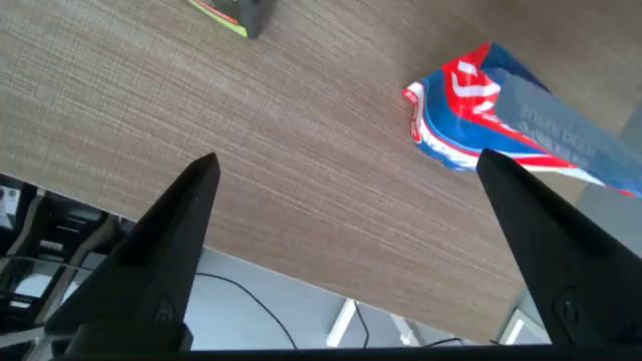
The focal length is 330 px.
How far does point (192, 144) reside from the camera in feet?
0.88

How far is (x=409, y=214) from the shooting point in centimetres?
33.0

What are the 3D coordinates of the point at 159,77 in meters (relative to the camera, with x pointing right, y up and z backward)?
(-0.123, 0.078, -0.251)

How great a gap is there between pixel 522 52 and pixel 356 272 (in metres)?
0.27

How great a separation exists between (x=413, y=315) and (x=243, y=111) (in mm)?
266

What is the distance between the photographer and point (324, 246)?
1.033ft

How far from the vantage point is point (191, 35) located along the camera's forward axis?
24.9 centimetres

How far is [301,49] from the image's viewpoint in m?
0.27

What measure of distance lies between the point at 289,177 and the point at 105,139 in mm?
147

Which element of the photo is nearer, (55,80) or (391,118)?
(55,80)

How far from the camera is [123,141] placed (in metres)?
0.26

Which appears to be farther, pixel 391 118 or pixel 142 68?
pixel 391 118

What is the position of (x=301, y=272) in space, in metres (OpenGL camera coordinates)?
(-0.018, -0.089, -0.314)

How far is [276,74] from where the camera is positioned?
0.889ft

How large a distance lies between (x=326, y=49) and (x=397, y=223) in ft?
0.58

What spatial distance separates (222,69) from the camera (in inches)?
10.24

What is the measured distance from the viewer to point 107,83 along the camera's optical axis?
0.24m

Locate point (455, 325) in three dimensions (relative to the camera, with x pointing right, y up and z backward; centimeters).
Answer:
(14.9, -16.0, -35.6)

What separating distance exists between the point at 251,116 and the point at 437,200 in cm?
20.2

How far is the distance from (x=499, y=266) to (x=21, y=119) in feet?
1.48

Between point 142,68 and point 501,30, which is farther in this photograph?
point 501,30
